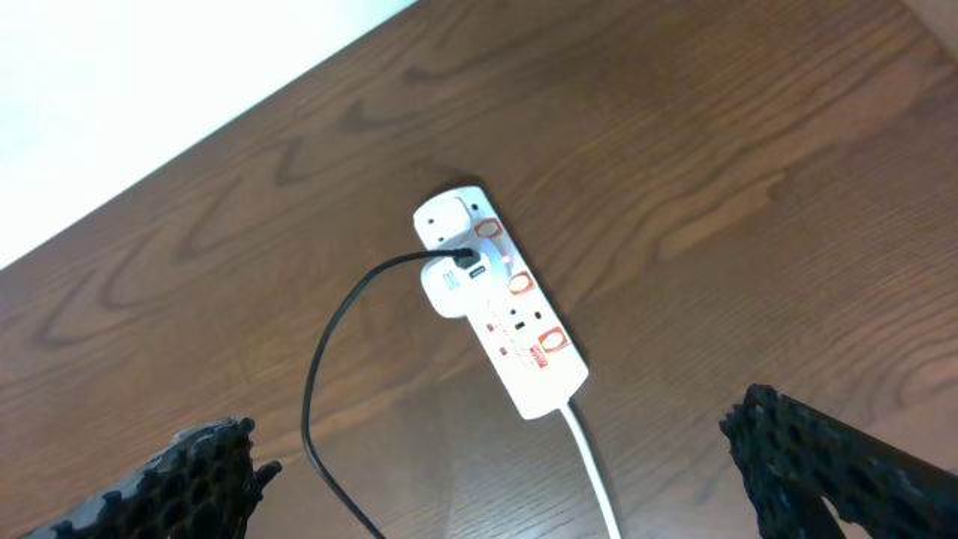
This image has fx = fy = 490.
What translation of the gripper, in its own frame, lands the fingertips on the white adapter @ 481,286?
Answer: 0.3 centimetres right / 10.2 centimetres down / 27.1 centimetres forward
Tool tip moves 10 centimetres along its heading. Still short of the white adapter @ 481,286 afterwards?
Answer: yes
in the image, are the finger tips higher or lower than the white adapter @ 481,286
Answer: lower
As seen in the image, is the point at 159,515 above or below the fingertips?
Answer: below
